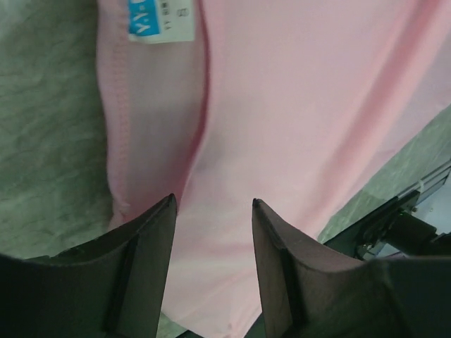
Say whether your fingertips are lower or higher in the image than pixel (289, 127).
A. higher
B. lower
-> B
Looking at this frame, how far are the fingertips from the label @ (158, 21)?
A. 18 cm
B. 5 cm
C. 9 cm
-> C
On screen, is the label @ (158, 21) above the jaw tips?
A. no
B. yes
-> B
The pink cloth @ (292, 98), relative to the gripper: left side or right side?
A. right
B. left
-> A
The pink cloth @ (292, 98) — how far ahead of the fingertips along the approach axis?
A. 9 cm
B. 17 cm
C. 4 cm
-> A
